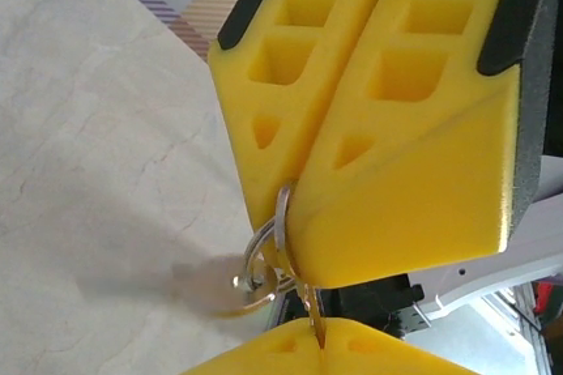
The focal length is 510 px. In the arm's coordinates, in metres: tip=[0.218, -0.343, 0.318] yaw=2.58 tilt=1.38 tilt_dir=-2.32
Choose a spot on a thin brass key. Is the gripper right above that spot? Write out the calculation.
Thin brass key: pixel (316, 326)
Spot straight below the gripper: (323, 348)
Gap right in the image ≈ -0.008 m
Gap up in the image ≈ -0.002 m
Image right, in the arm's axes = (cos(yaw), sin(yaw)) = (cos(2.58), sin(2.58)) = (-0.846, 0.533)
Image up, in the arm's axes = (-sin(yaw), cos(yaw)) = (-0.533, -0.846)
Move = gap right * image right + gap up * image up = -0.008 * (-0.846, 0.533) + (-0.002) * (-0.533, -0.846) = (0.008, -0.003) m
New position = tip + move = (0.218, -0.343) + (0.008, -0.003) = (0.226, -0.346) m
Length of the move = sqrt(0.008^2 + (-0.003)^2) = 0.009 m
Lined up (within 0.02 m)? 0.009 < 0.02, so yes
